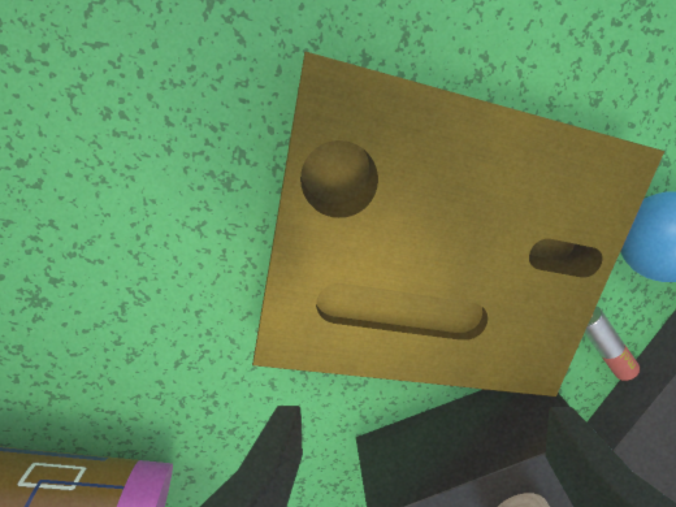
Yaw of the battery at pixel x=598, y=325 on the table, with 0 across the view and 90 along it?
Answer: 49°
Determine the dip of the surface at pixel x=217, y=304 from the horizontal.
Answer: 0°
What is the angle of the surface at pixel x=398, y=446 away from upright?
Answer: 0°
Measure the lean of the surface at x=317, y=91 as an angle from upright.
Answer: 90°
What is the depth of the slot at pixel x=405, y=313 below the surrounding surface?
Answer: 7mm
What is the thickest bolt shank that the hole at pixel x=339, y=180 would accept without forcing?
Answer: 29mm
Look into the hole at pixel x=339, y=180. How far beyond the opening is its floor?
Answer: 23mm
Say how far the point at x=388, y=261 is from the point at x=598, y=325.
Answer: 127mm
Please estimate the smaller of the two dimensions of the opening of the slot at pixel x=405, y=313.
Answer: 19mm
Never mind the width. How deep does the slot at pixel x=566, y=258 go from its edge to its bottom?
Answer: 22mm
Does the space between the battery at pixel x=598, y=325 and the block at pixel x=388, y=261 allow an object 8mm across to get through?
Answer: yes
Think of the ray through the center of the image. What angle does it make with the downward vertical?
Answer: 21°
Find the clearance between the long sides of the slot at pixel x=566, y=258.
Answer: 15mm
